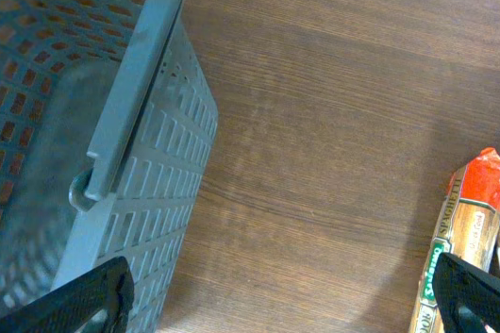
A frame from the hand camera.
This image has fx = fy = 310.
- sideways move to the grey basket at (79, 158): Left by 28 centimeters
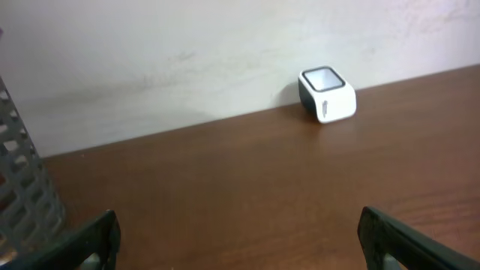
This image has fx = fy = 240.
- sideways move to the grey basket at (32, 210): Left by 24 centimeters
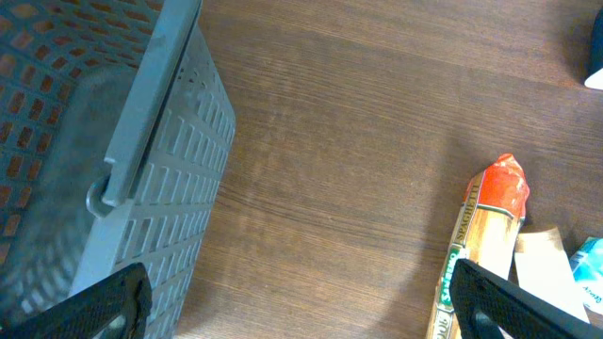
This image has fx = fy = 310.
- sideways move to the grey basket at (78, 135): Left by 31 centimeters
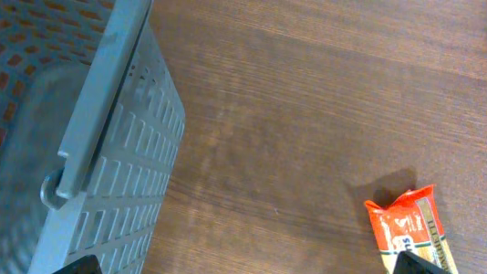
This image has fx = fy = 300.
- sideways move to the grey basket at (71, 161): Left by 9 centimeters
